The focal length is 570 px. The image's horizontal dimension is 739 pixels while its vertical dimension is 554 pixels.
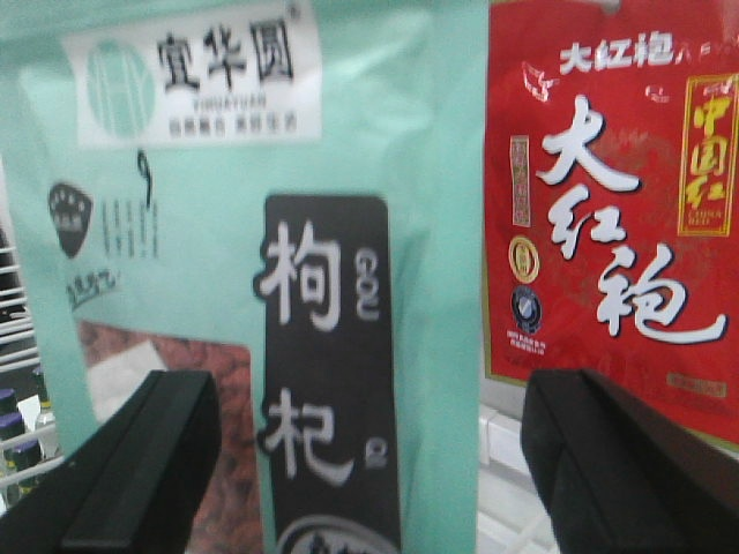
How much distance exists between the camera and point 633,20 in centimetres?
25.0

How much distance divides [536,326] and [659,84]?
141 millimetres

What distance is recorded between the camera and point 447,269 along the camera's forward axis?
0.109m

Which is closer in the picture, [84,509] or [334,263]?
[84,509]

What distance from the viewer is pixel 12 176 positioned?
0.512ft

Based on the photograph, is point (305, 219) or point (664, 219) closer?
point (305, 219)

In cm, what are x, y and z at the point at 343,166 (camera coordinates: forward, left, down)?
(11.2, 0.6, -1.9)

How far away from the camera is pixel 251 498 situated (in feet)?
0.456

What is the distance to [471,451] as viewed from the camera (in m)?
0.120

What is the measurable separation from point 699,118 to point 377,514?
0.697 ft

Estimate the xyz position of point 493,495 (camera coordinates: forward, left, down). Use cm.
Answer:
(45.3, -9.5, 18.6)

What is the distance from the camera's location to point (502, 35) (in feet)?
0.948

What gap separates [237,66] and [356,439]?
0.084 m

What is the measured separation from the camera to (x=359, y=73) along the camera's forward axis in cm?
10.6

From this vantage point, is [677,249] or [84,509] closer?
[84,509]

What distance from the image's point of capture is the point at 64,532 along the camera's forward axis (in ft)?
0.237

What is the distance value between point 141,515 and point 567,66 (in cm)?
26.6

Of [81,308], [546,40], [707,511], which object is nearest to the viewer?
[707,511]

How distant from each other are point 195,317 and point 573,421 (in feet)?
0.284

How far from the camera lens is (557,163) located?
28.6 centimetres

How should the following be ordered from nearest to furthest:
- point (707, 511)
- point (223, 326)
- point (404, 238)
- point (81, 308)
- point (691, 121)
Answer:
point (707, 511), point (404, 238), point (223, 326), point (81, 308), point (691, 121)

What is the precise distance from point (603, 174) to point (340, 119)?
0.199 metres

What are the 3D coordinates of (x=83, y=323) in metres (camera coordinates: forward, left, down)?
(0.157, 0.080, 0.017)
